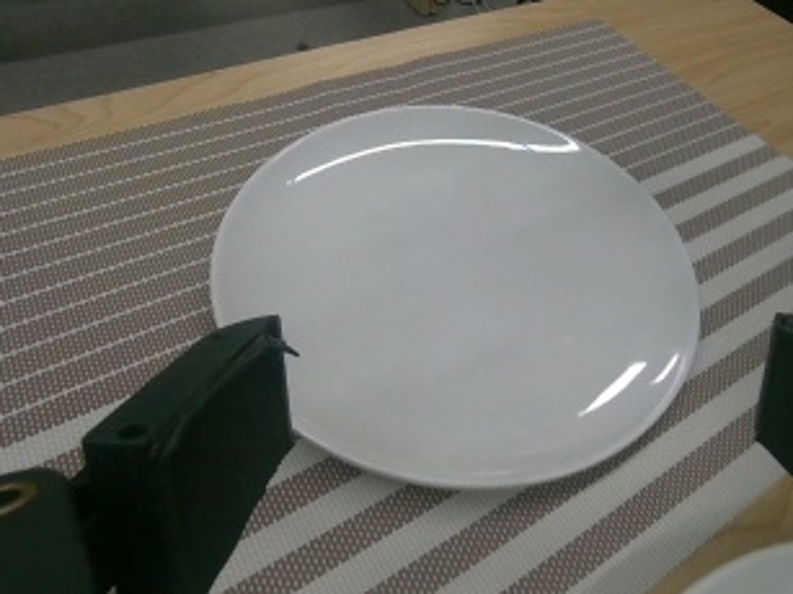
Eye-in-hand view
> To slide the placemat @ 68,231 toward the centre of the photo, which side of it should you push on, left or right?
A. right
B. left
B
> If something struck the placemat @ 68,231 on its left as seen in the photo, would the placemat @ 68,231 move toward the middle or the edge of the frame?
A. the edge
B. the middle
B
